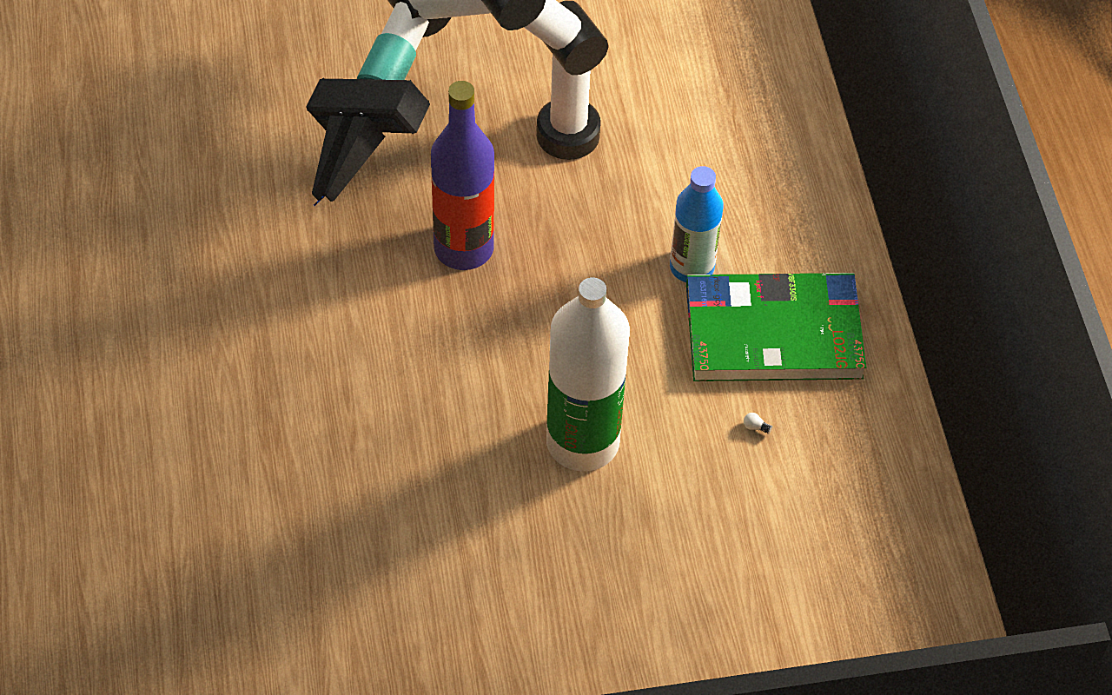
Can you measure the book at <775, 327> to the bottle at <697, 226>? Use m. 0.16 m
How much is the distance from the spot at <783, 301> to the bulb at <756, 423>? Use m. 0.18 m
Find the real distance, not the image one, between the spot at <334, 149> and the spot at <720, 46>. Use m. 0.58 m
